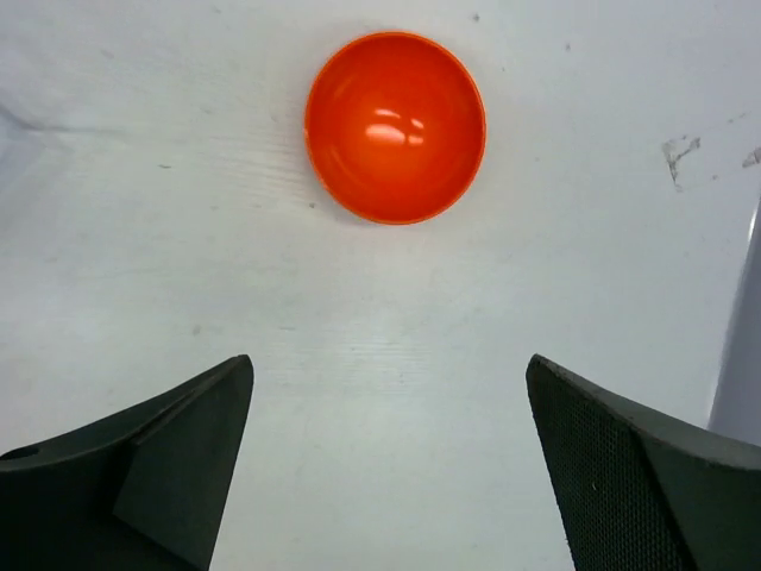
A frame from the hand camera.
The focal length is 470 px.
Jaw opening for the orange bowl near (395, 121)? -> Close to 10.7 centimeters.
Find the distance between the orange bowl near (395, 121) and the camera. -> It's 29.9 centimeters away.
